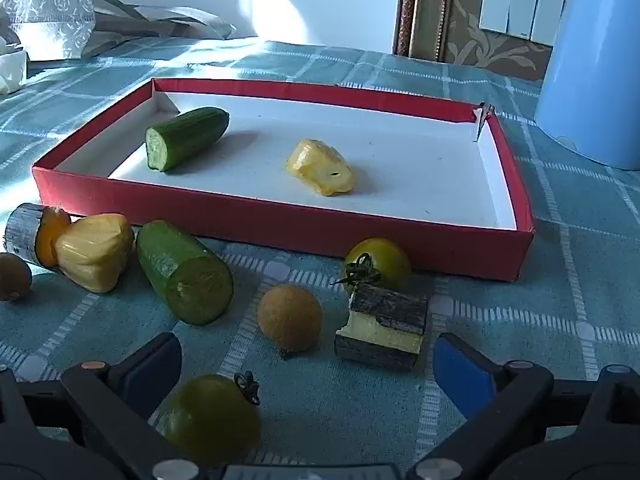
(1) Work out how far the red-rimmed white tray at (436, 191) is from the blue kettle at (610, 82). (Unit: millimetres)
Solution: 245 mm
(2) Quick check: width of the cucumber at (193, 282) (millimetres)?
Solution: 32 mm
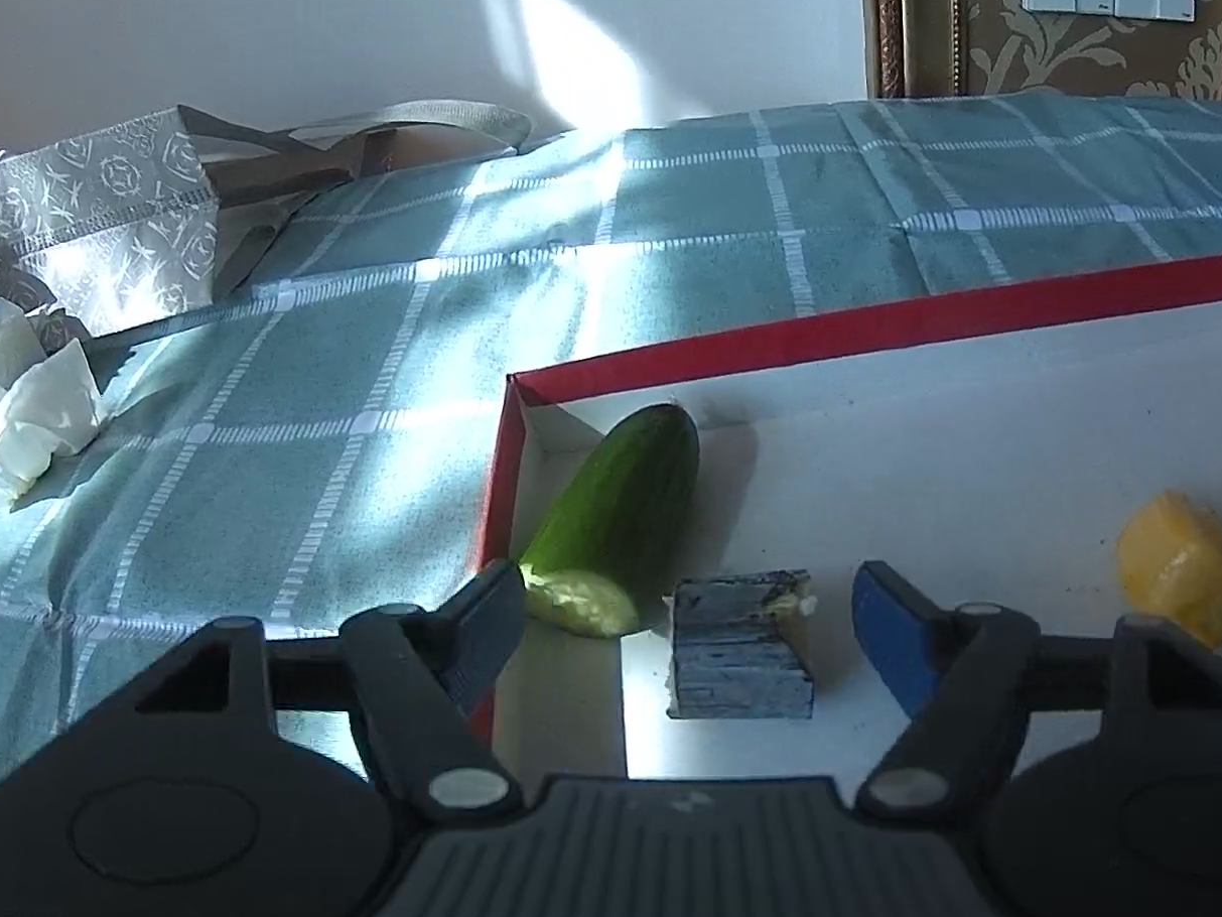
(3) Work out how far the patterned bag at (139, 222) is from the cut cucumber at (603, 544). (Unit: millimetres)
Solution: 382 mm
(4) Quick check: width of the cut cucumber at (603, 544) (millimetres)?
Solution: 33 mm
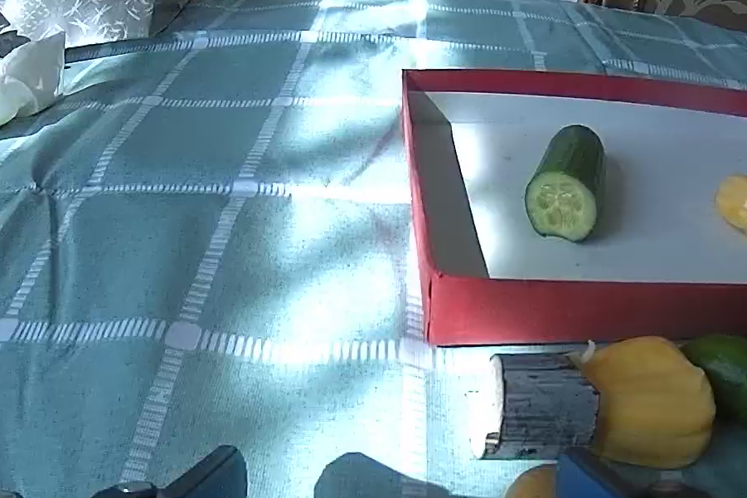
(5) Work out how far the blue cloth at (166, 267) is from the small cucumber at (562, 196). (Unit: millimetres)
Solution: 177 mm
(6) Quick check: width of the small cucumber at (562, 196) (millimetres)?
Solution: 31 mm
